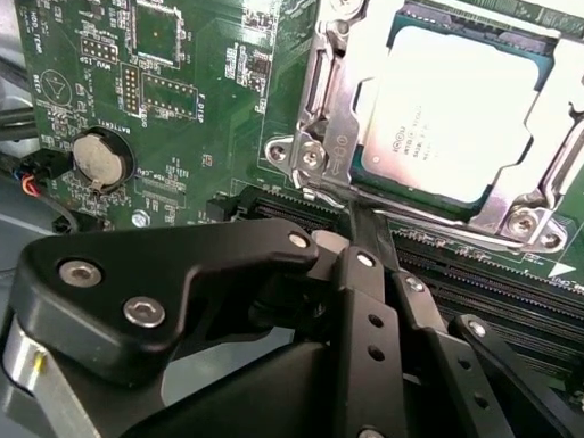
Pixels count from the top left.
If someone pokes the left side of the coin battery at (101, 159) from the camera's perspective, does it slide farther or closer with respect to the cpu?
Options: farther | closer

closer

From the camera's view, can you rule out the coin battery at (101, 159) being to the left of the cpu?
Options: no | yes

no

